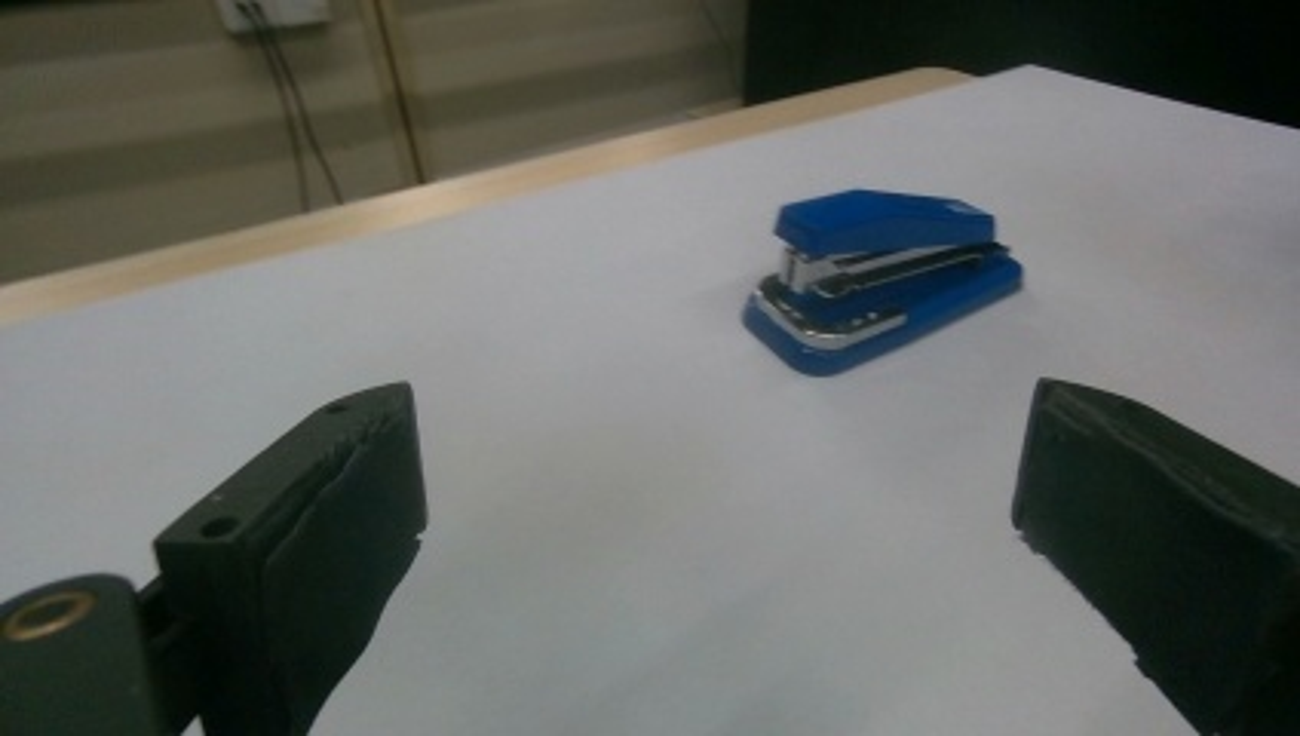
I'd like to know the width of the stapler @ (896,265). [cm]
~6.9 centimetres
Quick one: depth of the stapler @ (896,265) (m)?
~0.286 metres
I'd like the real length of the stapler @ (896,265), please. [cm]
~11.5 centimetres
